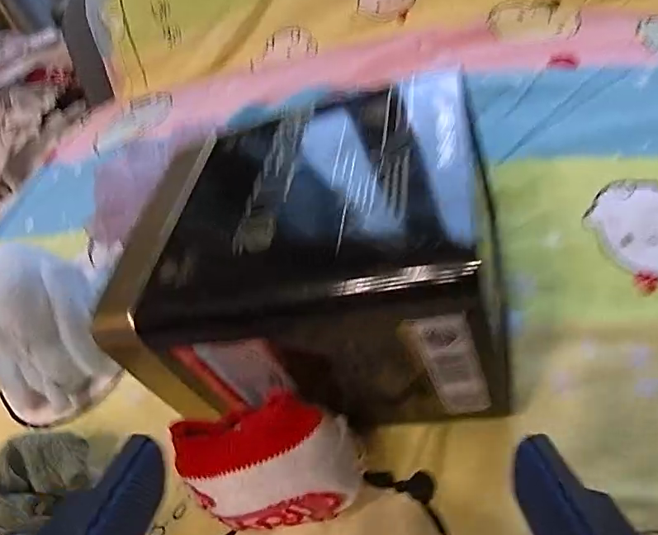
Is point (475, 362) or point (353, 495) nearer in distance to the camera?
point (475, 362)

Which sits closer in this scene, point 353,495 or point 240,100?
point 353,495

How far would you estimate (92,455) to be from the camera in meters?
0.25

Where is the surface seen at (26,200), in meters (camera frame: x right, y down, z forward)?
(-0.332, -0.079, 0.484)

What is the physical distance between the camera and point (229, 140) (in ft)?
0.75

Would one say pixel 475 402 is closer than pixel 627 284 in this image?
Yes

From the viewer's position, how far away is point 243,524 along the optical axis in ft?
0.58

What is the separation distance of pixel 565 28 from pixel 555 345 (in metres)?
0.33

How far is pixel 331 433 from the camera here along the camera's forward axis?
169 millimetres

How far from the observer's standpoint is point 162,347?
172 millimetres

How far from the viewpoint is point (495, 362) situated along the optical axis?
152mm

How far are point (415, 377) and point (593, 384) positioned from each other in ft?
0.28

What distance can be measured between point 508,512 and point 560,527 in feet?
0.32

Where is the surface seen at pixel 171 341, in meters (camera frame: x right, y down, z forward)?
(-0.055, 0.025, 0.168)

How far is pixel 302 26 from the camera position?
52.2 centimetres

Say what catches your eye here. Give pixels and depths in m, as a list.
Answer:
- red-and-white sock (260,460): 0.168 m
- black box (343,261): 0.143 m

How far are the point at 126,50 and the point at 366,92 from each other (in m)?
0.51

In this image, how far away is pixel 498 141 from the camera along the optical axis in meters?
0.30
